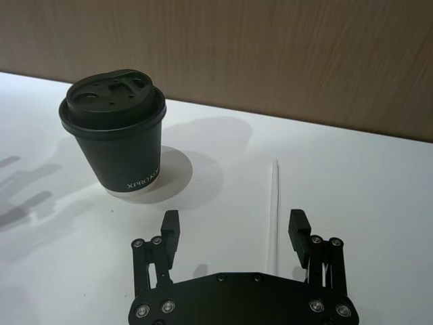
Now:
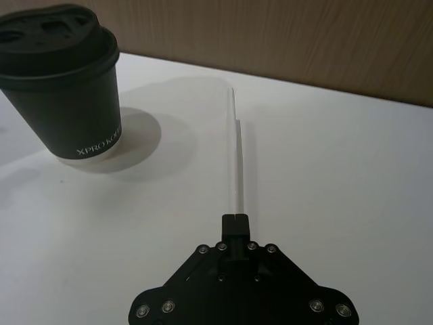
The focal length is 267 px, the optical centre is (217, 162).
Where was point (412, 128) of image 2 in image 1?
[411, 162]
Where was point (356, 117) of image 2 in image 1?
[361, 152]
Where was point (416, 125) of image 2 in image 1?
[415, 159]
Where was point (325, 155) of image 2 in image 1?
[335, 186]
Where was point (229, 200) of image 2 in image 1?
[255, 226]
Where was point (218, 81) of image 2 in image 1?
[238, 122]
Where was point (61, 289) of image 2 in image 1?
[120, 302]
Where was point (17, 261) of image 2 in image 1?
[83, 278]
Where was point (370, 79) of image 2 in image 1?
[371, 118]
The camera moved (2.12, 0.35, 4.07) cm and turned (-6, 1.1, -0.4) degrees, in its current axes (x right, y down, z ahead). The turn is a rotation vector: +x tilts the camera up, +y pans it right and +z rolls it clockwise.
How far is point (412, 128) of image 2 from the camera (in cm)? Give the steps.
Same point in image 1: (411, 162)
Lens distortion: small
With the camera's turn undone = (411, 162) rotated by (6, -1.1, 0.4) degrees = (404, 135)
Parallax in x = 404 - 412 = -8 px, too small to triangulate
Depth by eye: about 28.8 cm
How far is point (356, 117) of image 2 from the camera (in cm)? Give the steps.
Same point in image 1: (361, 152)
Lens distortion: small
With the camera's turn undone = (361, 152) rotated by (6, -1.1, 0.4) degrees = (356, 125)
Parallax in y = 125 - 117 = 8 px, too small to triangulate
Depth by eye: about 29.2 cm
